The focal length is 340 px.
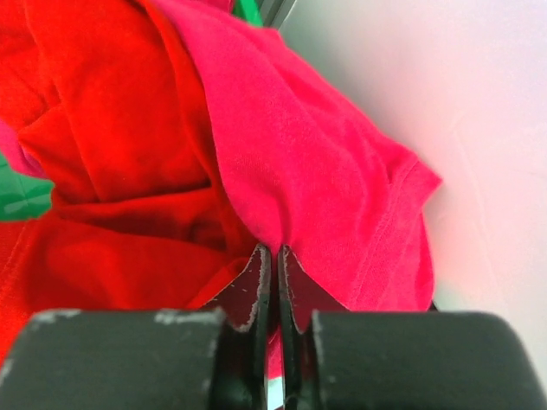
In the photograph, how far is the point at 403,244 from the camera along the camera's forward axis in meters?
0.175

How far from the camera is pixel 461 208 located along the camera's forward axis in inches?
7.19

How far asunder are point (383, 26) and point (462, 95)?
0.069 meters

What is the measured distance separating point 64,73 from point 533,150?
201 millimetres

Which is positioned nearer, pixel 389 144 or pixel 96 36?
pixel 96 36

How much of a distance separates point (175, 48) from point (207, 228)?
8.2cm

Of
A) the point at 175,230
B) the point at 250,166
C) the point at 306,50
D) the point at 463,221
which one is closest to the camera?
the point at 250,166

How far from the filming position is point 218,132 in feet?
0.462

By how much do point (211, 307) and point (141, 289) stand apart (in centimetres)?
7.1

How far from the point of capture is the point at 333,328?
0.108ft

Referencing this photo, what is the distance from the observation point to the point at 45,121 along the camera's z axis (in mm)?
155

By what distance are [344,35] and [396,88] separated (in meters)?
0.063

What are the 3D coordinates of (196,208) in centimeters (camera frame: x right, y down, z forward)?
(-3.6, 0.2, 16.0)

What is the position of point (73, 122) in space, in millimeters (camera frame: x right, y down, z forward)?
(-88, -36, 149)

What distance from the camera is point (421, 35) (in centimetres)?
17.7

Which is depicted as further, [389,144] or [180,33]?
[389,144]

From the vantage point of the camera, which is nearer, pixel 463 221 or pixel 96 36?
pixel 96 36

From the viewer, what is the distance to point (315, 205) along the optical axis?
0.146 meters

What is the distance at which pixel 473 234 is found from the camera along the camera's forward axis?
0.587ft

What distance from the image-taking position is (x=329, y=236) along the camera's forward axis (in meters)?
0.147

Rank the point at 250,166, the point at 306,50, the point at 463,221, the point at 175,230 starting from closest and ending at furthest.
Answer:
the point at 250,166 < the point at 175,230 < the point at 463,221 < the point at 306,50

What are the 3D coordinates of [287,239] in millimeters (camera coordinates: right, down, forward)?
(6, 14, 140)

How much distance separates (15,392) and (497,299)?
0.671 feet
